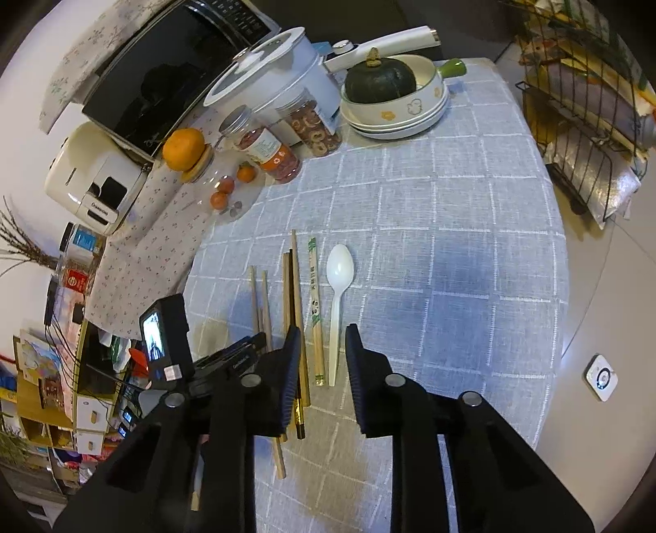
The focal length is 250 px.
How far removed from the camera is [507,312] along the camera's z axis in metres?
0.191

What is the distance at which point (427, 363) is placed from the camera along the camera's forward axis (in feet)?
0.714

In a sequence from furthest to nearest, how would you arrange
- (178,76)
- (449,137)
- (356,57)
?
(178,76), (356,57), (449,137)

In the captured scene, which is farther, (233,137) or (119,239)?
(119,239)

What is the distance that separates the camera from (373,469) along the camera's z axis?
7.86 inches

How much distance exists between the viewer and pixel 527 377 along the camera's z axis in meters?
0.159

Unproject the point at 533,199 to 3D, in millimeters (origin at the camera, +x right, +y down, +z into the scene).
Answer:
(234, -81, 200)

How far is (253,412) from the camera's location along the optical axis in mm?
66

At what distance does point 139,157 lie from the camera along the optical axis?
511 mm

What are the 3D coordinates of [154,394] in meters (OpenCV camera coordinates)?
(-0.143, 0.104, 0.159)

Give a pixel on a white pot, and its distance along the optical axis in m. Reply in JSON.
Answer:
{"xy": [279, 74], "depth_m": 0.295}

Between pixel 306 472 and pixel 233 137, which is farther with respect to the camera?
pixel 233 137

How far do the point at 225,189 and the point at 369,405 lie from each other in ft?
1.548

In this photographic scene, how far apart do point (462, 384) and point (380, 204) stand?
0.227 m

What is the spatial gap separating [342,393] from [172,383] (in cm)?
17.2

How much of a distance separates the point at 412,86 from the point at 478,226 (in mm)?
200

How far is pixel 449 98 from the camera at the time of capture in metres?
0.296

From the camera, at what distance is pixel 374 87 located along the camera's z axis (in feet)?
0.838

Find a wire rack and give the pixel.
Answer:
(586, 122)

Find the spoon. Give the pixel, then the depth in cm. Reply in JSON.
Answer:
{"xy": [338, 287], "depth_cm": 29.2}
